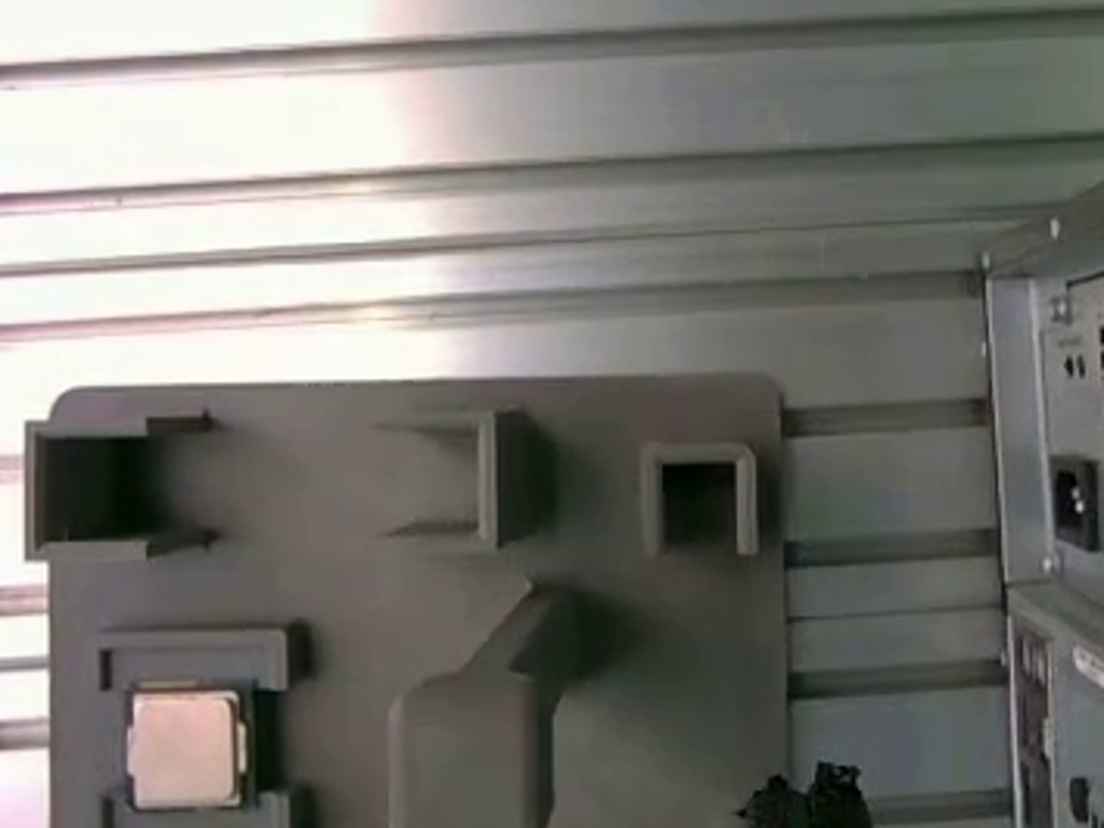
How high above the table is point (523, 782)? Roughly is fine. 15 cm
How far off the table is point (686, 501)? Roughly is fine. 2 cm
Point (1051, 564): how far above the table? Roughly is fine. 2 cm
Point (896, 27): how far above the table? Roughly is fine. 0 cm
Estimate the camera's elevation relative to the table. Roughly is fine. 38 cm
